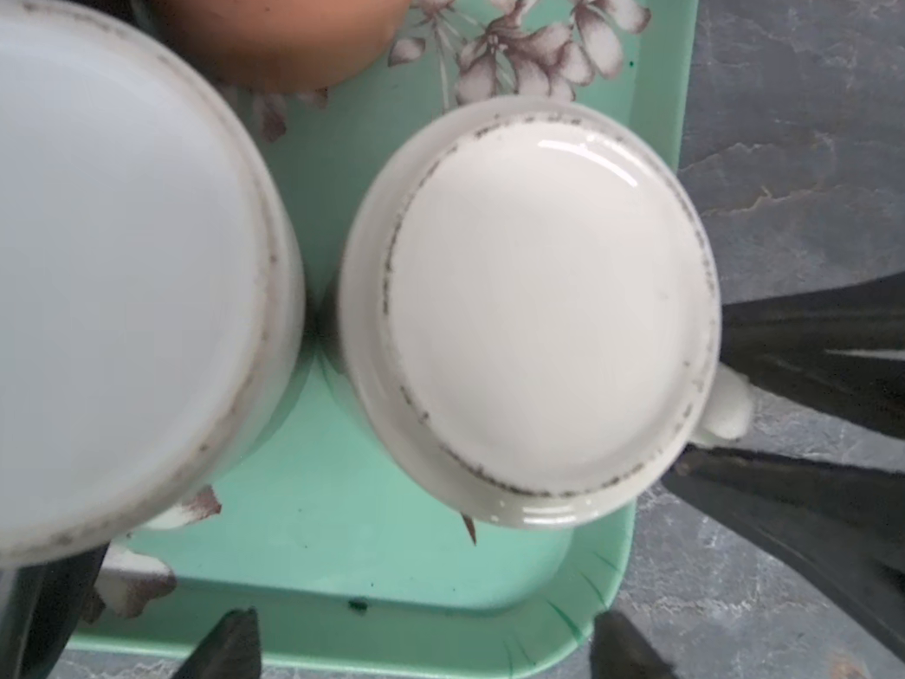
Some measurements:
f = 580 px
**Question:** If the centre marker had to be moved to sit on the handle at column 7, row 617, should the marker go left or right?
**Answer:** Left.

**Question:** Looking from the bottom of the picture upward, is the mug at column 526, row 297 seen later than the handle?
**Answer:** Yes.

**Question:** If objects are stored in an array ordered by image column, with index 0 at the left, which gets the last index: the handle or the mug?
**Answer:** The mug.

